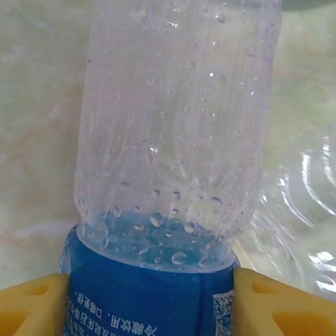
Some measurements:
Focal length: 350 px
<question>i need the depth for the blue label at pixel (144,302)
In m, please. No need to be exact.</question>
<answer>0.08 m.</answer>
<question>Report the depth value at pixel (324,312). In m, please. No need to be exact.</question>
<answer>0.07 m.</answer>
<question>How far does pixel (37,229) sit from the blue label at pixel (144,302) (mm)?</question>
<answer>96 mm.</answer>
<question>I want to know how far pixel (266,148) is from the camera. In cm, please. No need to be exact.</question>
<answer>18 cm.</answer>
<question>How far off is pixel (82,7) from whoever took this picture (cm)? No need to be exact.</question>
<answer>16 cm.</answer>
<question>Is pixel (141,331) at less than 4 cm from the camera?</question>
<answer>No.</answer>
